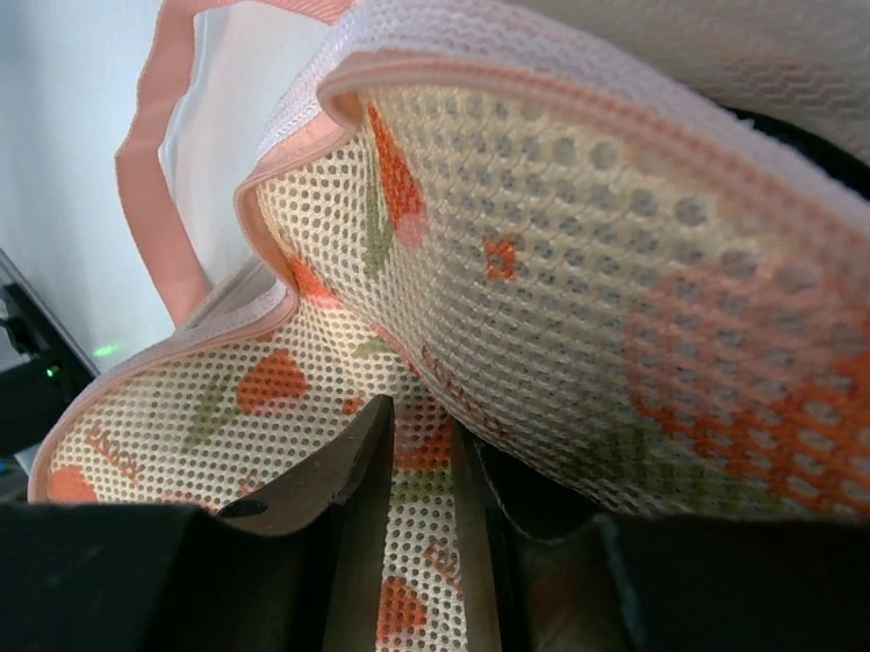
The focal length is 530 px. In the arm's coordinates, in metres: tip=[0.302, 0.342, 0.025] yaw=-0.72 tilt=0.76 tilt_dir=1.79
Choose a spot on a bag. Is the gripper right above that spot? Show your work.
Bag: at (521, 238)
Where the gripper would land: (421, 402)
Offset right in the picture ≈ 0.045 m
Offset up in the picture ≈ 0.063 m
Picture right, in the arm's axes = (cos(yaw), sin(yaw)) = (cos(-0.72), sin(-0.72)) = (0.752, -0.659)
Picture up, in the arm's axes = (-sin(yaw), cos(yaw)) = (0.659, 0.752)
Move = offset right × picture right + offset up × picture up = 0.045 × (0.752, -0.659) + 0.063 × (0.659, 0.752) = (0.075, 0.018) m
Target = tip + move = (0.302, 0.342) + (0.075, 0.018) = (0.377, 0.360) m
Distance to move = √(0.075² + 0.018²) = 0.077 m
Lined up (within 0.02 m)? 0.077 ≥ 0.02, so no
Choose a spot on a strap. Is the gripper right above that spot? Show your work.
Strap: at (158, 231)
Where the gripper would land: (421, 402)
Offset right in the picture ≈ -0.150 m
Offset up in the picture ≈ 0.022 m
Picture right, in the arm's axes = (cos(yaw), sin(yaw)) = (cos(-0.72), sin(-0.72)) = (0.752, -0.659)
Picture up, in the arm's axes = (-sin(yaw), cos(yaw)) = (0.659, 0.752)
Move = offset right × picture right + offset up × picture up = -0.150 × (0.752, -0.659) + 0.022 × (0.659, 0.752) = (-0.098, 0.115) m
Target = tip + move = (0.302, 0.342) + (-0.098, 0.115) = (0.204, 0.457) m
Distance to move = √((-0.098)² + 0.115²) = 0.151 m
Lined up (within 0.02 m)? 0.151 ≥ 0.02, so no
